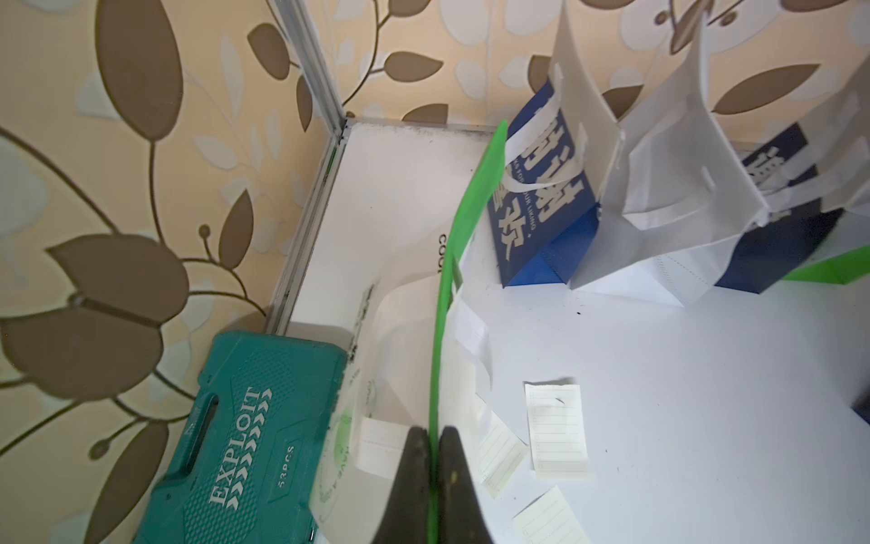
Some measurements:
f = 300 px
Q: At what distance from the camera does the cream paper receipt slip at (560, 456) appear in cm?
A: 38.2 centimeters.
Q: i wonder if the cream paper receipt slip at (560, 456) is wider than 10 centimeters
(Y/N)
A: N.
